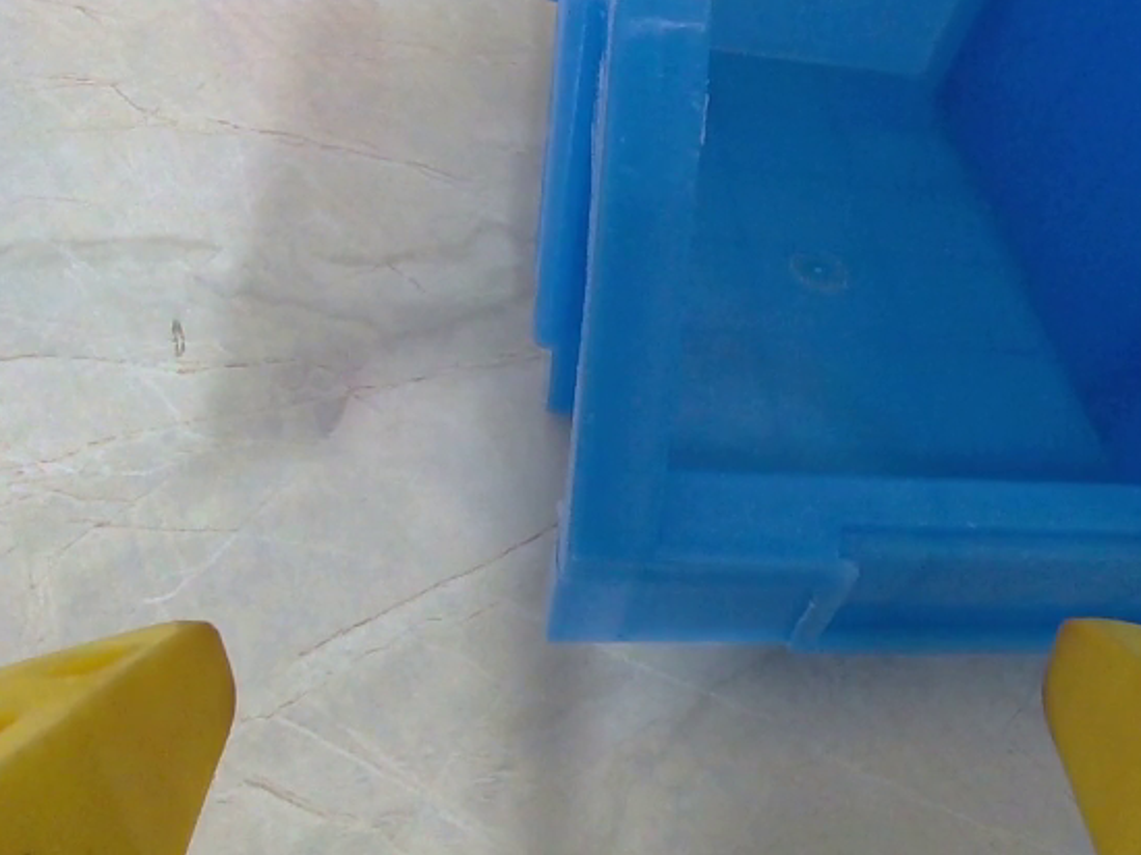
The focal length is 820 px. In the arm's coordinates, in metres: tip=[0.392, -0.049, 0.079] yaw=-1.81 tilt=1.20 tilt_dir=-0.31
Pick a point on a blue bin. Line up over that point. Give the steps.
Blue bin: at (920, 308)
Going straight down, the gripper lands at: (576, 807)
Gap right in the image ~ 0.090 m
Gap up in the image ~ 0.127 m
Image right, in the arm's axes = (cos(yaw), sin(yaw)) = (cos(-1.81), sin(-1.81)) = (-0.237, -0.972)
Image up, in the arm's axes = (-sin(yaw), cos(yaw)) = (0.972, -0.237)
Move = gap right * image right + gap up * image up = 0.090 * (-0.237, -0.972) + 0.127 * (0.972, -0.237) = (0.102, -0.118) m
New position = tip + move = (0.392, -0.049) + (0.102, -0.118) = (0.494, -0.167) m
Length of the move = sqrt(0.102**2 + (-0.118)**2) = 0.156 m
Lined up before moving (within 0.02 m)? 0.156 >= 0.02, so no
